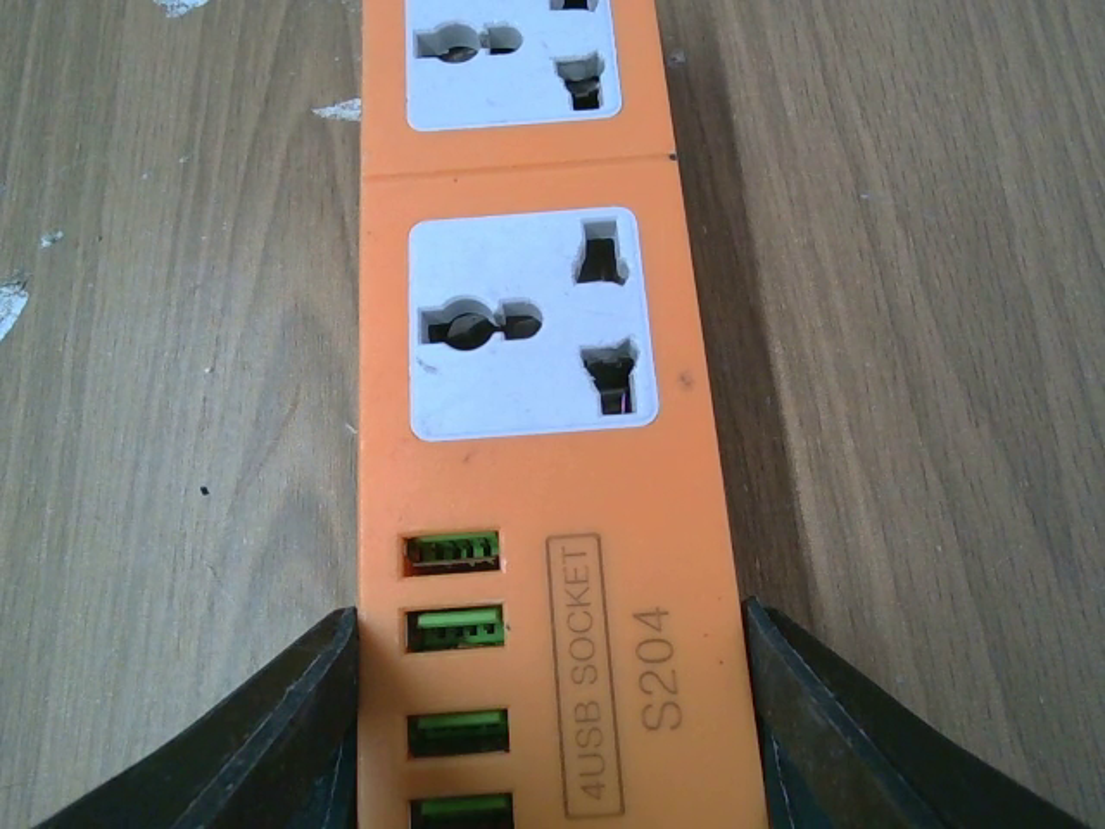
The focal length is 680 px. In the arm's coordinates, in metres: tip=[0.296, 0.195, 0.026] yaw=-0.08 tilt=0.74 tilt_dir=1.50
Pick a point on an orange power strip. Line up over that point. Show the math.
Orange power strip: pixel (555, 681)
Where the gripper would land: (558, 649)
Error right in the picture ≈ 0.000 m
Error up in the picture ≈ -0.003 m
Picture right, in the arm's axes = (cos(yaw), sin(yaw)) = (cos(-0.08), sin(-0.08)) = (0.997, -0.080)
Picture up, in the arm's axes = (-sin(yaw), cos(yaw)) = (0.080, 0.997)
Move = error right × picture right + error up × picture up = 0.000 × (0.997, -0.080) + (-0.003) × (0.080, 0.997) = (0.000, -0.003) m
Goal = tip + move = (0.296, 0.195) + (0.000, -0.003) = (0.296, 0.192) m
Distance to move = √(0.000² + (-0.003)²) = 0.003 m
Already lined up (within 0.02 m)? 0.003 < 0.02, so yes
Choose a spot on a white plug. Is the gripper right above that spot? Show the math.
White plug: pixel (530, 341)
Where the gripper would land: (558, 649)
Error right in the picture ≈ -0.003 m
Error up in the picture ≈ 0.042 m
Picture right, in the arm's axes = (cos(yaw), sin(yaw)) = (cos(-0.08), sin(-0.08)) = (0.997, -0.080)
Picture up, in the arm's axes = (-sin(yaw), cos(yaw)) = (0.080, 0.997)
Move = error right × picture right + error up × picture up = -0.003 × (0.997, -0.080) + 0.042 × (0.080, 0.997) = (0.000, 0.042) m
Goal = tip + move = (0.296, 0.195) + (0.000, 0.042) = (0.296, 0.237) m
Distance to move = √(0.000² + 0.042²) = 0.042 m
Lined up (within 0.02 m)? 0.042 ≥ 0.02, so no
